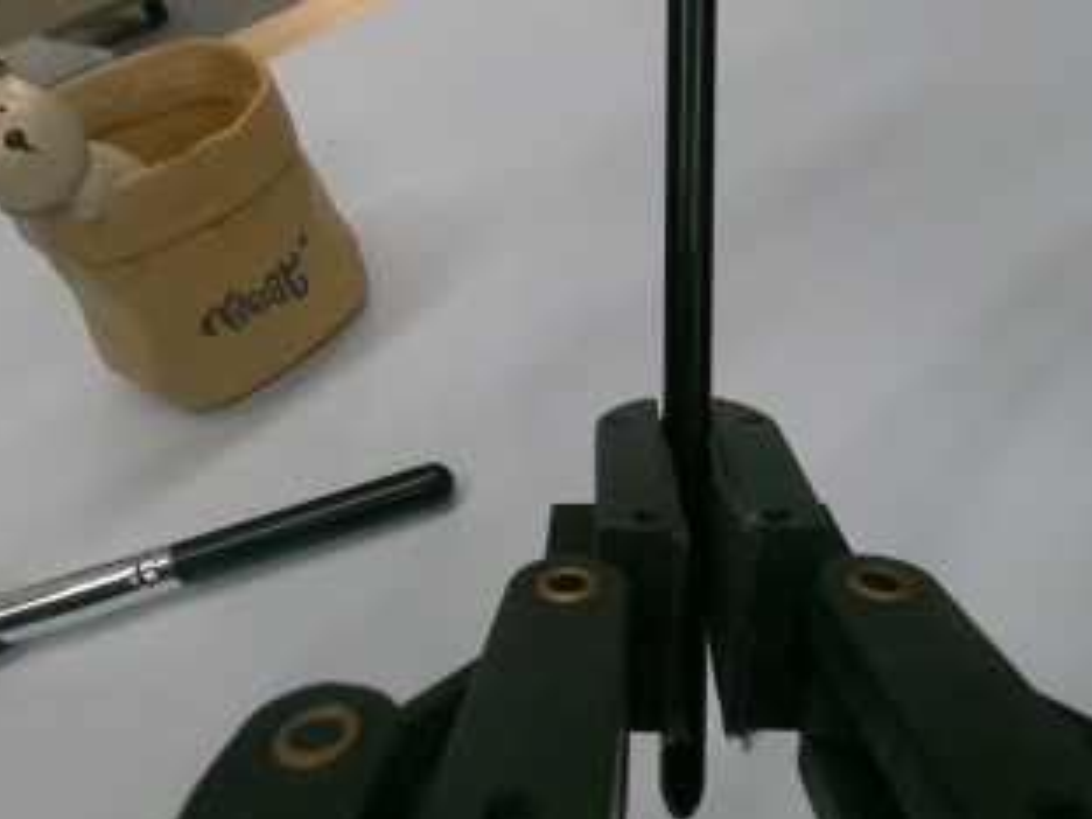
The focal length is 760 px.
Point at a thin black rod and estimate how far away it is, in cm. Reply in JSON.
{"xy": [698, 96], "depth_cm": 7.8}
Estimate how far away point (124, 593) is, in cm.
19.5
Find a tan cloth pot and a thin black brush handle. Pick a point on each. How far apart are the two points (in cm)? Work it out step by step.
Tan cloth pot: at (211, 274), depth ≈ 20.5 cm
Thin black brush handle: at (348, 512), depth ≈ 20.1 cm
Offset across the image ≈ 7.5 cm
Depth offset = 20.5 - 20.1 = 0.4 cm
Total distance = √(offset across the image² + depth offset²) = √(7.5² + 0.4²) = 7.5 cm
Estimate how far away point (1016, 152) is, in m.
0.265
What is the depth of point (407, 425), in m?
0.226
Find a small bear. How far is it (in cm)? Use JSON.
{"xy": [22, 159], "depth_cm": 16.2}
